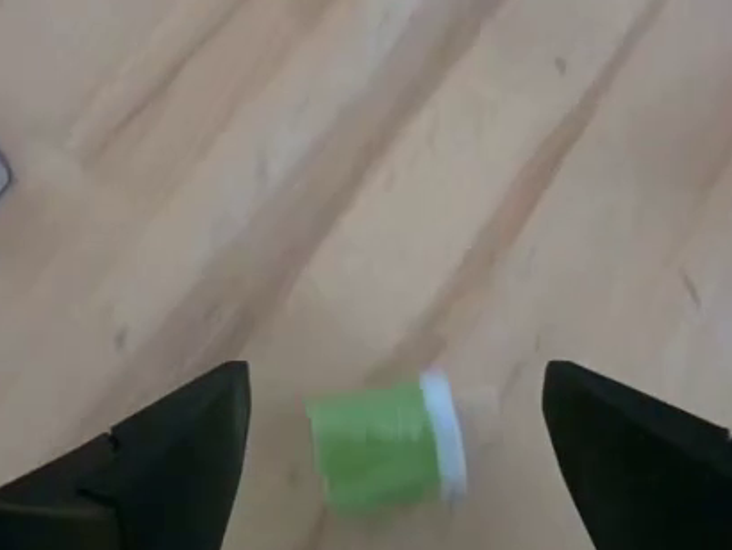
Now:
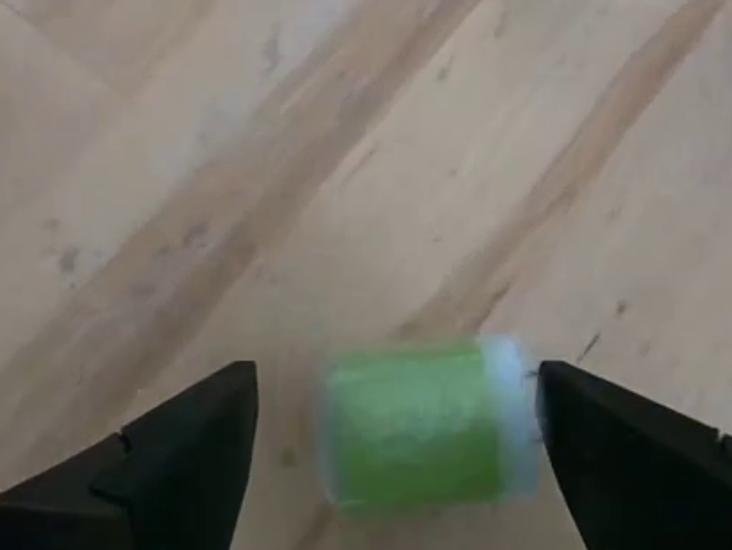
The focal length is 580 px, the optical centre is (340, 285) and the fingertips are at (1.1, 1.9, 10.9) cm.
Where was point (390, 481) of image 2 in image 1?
[365, 485]
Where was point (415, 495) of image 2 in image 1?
[384, 495]
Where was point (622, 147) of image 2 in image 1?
[529, 222]
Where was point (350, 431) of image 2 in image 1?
[333, 448]
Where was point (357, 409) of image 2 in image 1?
[339, 436]
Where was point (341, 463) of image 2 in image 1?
[328, 475]
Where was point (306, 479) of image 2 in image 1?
[307, 493]
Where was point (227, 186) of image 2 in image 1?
[233, 276]
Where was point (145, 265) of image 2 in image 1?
[177, 338]
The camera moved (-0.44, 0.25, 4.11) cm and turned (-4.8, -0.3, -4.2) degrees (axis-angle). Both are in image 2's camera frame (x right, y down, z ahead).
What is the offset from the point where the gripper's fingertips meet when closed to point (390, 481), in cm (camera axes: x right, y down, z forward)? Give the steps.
In image 1: (365, 485)
Lens distortion: small
Corrected for the turn = (365, 485) rotated by (4.8, 0.3, 4.2) degrees = (355, 433)
Shift in y = 433 - 481 = -48 px
Pixels from centre = 433 - 285 = 148 px
Depth = (focal length * move down - pixels from centre * move ahead) / shift = (580 * 0.25 - 148 * 4.11) / (-48) = (145 - 608.28) / (-48) = -463.28 / (-48) = 9.7 cm
Right of the camera = (x - centre x) * depth / focal length = (390 - 340) * 9.7 / 580 = 0.8 cm
Down from the camera = (y - centre y) * depth / focal length = (481 - 285) * 9.7 / 580 = 3.3 cm
Offset = (right, down, depth) - fingertips = (0.8, 3.3, 9.7) - (1.1, 1.9, 10.9) = (-0.3, 1.4, -1.2) cm
If I closed now, would that point be between the fingertips? yes
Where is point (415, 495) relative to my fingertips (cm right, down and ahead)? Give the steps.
In image 1: (384, 495)
Lens distortion: small
Corrected for the turn = (384, 495) rotated by (4.8, 0.3, 4.2) degrees = (373, 444)
Shift in y = 444 - 495 = -51 px
Pixels from centre = 444 - 285 = 159 px
Depth = (focal length * move down - pixels from centre * move ahead) / shift = (580 * 0.25 - 159 * 4.11) / (-51) = (145 - 653.49) / (-51) = -508.49 / (-51) = 10.0 cm
Right of the camera = (x - centre x) * depth / focal length = (415 - 340) * 10.0 / 580 = 1.3 cm
Down from the camera = (y - centre y) * depth / focal length = (495 - 285) * 10.0 / 580 = 3.6 cm
Offset = (right, down, depth) - fingertips = (1.3, 3.6, 10.0) - (1.1, 1.9, 10.9) = (0.2, 1.7, -0.9) cm
If I closed now, would that point be between the fingertips? maybe
